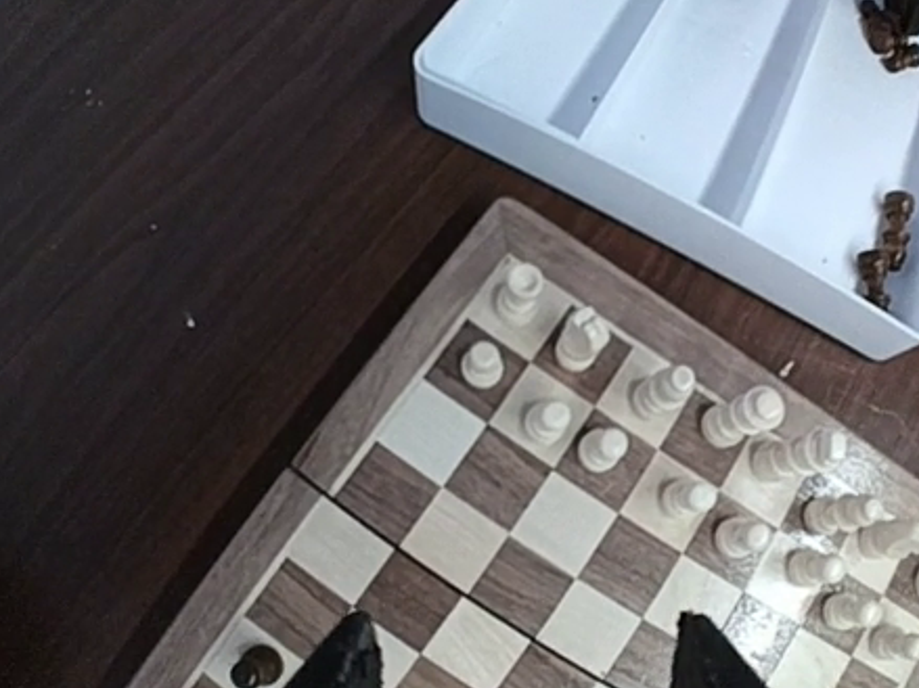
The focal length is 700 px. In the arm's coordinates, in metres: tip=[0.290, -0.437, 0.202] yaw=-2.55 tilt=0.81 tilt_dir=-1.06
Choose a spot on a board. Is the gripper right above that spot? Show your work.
Board: at (524, 578)
Where the gripper would land: (488, 592)
Error right in the picture ≈ 0.013 m
Error up in the picture ≈ 0.005 m
Picture right, in the arm's axes = (cos(yaw), sin(yaw)) = (cos(-2.55), sin(-2.55)) = (-0.830, -0.558)
Picture up, in the arm's axes = (-sin(yaw), cos(yaw)) = (0.558, -0.830)
Move = error right × picture right + error up × picture up = 0.013 × (-0.830, -0.558) + 0.005 × (0.558, -0.830) = (-0.008, -0.011) m
Target = tip + move = (0.290, -0.437) + (-0.008, -0.011) = (0.282, -0.448) m
Distance to move = √((-0.008)² + (-0.011)²) = 0.014 m
Lined up (within 0.02 m)? 0.014 < 0.02, so yes
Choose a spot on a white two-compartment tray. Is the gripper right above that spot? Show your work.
White two-compartment tray: at (643, 55)
Where the gripper would land: (488, 592)
Error right in the picture ≈ 0.076 m
Error up in the picture ≈ 0.261 m
Picture right, in the arm's axes = (cos(yaw), sin(yaw)) = (cos(-2.55), sin(-2.55)) = (-0.830, -0.558)
Picture up, in the arm's axes = (-sin(yaw), cos(yaw)) = (0.558, -0.830)
Move = error right × picture right + error up × picture up = 0.076 × (-0.830, -0.558) + 0.261 × (0.558, -0.830) = (0.083, -0.259) m
Target = tip + move = (0.290, -0.437) + (0.083, -0.259) = (0.373, -0.696) m
Distance to move = √(0.083² + (-0.259)²) = 0.272 m
Lined up (within 0.02 m)? 0.272 ≥ 0.02, so no
